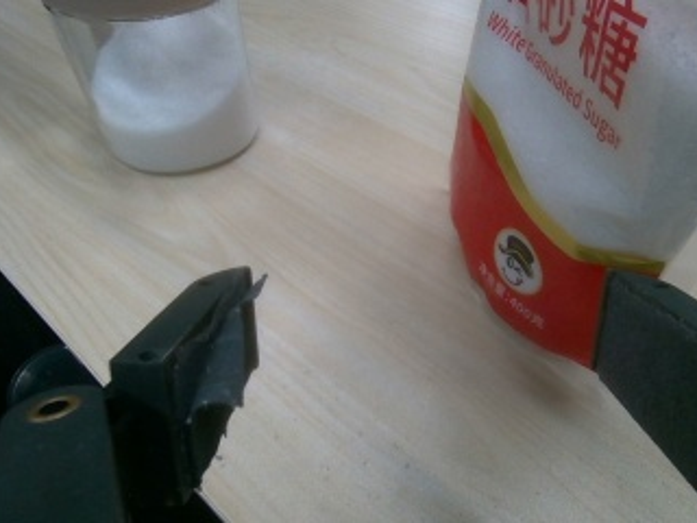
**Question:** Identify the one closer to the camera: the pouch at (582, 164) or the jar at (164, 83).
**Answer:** pouch

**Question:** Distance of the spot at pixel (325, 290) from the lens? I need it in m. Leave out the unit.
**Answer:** 0.191

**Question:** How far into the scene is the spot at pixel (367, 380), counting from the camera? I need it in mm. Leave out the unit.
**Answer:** 163

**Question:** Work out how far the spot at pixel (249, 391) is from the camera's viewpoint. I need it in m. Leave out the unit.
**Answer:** 0.162

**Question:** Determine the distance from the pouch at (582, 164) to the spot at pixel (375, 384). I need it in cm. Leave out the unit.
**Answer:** 9.5

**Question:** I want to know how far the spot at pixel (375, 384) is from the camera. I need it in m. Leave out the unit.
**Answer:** 0.162

